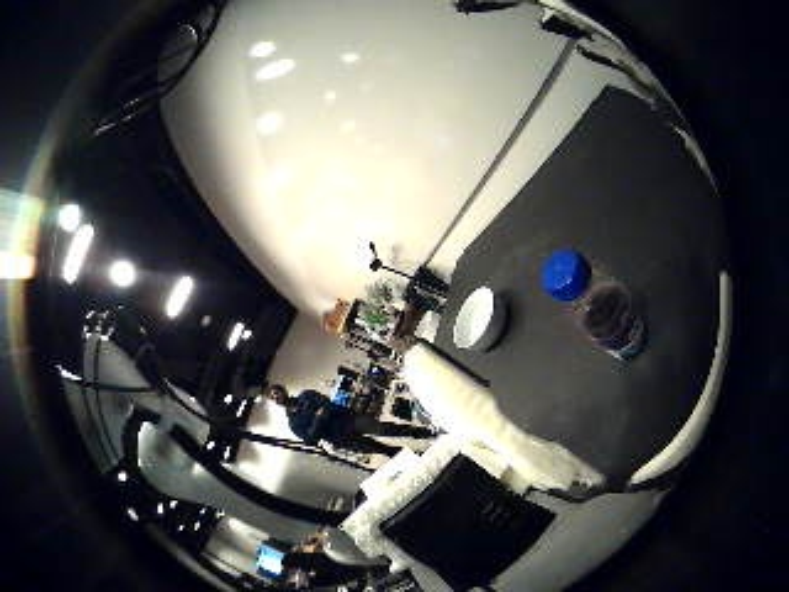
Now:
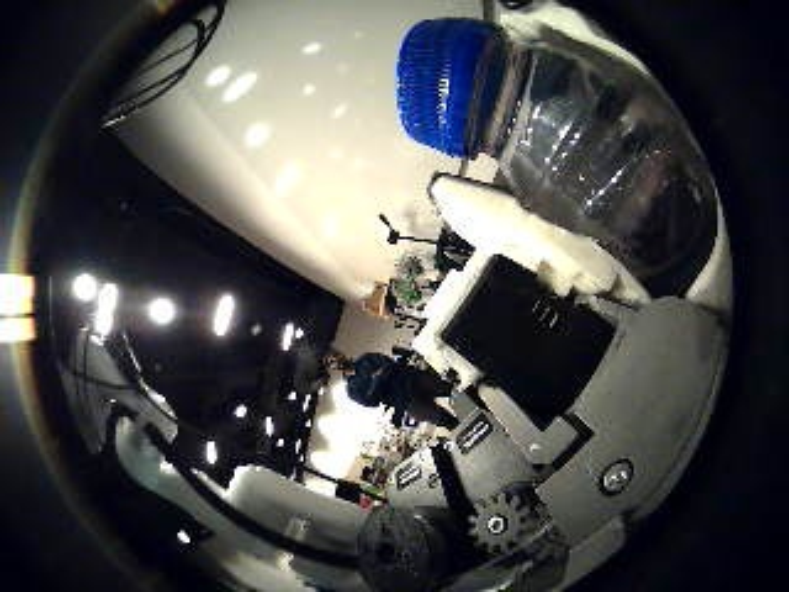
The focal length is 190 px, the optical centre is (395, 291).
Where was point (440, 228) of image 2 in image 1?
[417, 267]
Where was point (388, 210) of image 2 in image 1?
[377, 240]
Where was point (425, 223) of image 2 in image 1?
[405, 258]
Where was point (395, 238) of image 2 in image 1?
[377, 266]
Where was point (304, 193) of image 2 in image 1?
[304, 200]
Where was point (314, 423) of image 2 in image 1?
[246, 431]
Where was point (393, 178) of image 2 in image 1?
[393, 215]
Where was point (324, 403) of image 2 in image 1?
[259, 412]
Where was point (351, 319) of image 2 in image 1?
[302, 330]
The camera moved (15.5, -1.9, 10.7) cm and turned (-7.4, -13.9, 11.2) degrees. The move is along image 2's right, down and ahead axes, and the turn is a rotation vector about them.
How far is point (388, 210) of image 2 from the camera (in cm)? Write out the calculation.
In image 1: (377, 240)
Lens distortion: small
With the camera's turn undone = (377, 240) rotated by (7.4, 13.9, -11.2) degrees = (411, 213)
Shift in x = 411 - 388 = 23 px
Pixels from centre = 411 - 395 = 16 px
Depth = (focal length * move right - pixels from centre * move ahead) / shift = (190 * 15.5 - 16 * 10.7) / 23 = (2945 - 171.2) / 23 = 2773.8 / 23 = 120.6 cm
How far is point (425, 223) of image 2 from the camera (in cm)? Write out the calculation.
In image 1: (405, 258)
Lens distortion: small
With the camera's turn undone = (405, 258) rotated by (7.4, 13.9, -11.2) degrees = (444, 224)
Shift in x = 444 - 425 = 19 px
Pixels from centre = 444 - 395 = 49 px
Depth = (focal length * move right - pixels from centre * move ahead) / shift = (190 * 15.5 - 49 * 10.7) / 19 = (2945 - 524.3) / 19 = 2420.7 / 19 = 127.4 cm
